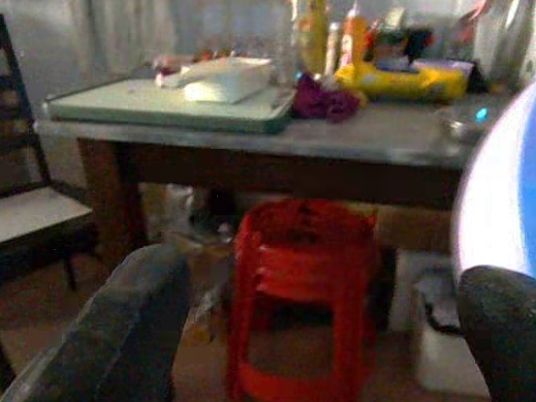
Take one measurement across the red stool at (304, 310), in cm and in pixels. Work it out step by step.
Actual size: about 30.0 cm
Endpoints: (231, 305), (367, 315)
Size in the image = sqrt((367 - 231)^2 + (315 - 305)^2) = 136 px
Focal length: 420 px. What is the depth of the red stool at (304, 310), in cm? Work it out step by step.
Depth = focal length * actual size / size in the image = 420 * 30.0 / 136 = 92.6 cm
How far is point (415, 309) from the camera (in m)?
1.122
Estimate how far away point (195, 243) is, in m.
1.071
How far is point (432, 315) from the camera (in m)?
1.029
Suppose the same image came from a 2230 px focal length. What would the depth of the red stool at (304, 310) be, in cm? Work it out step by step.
Depth = focal length * actual size / size in the image = 2230 * 30.0 / 136 = 491.9 cm
